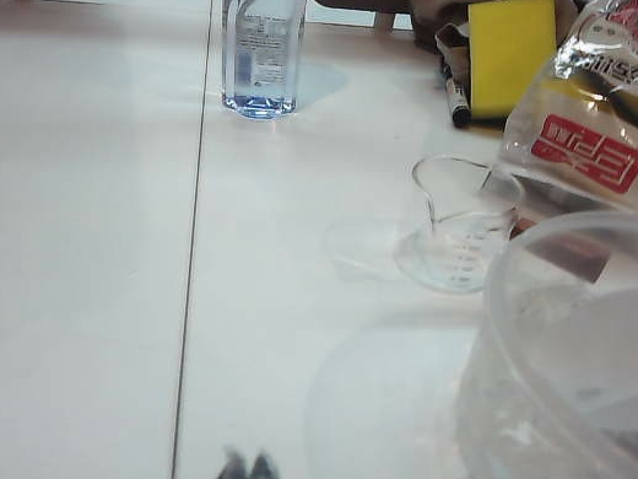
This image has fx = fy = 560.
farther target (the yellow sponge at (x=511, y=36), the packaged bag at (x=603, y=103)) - the yellow sponge
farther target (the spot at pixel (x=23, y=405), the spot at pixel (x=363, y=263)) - the spot at pixel (x=363, y=263)
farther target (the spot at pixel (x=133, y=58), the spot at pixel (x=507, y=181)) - the spot at pixel (x=133, y=58)
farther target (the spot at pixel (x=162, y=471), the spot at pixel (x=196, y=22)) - the spot at pixel (x=196, y=22)
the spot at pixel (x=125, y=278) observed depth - 28.6 cm
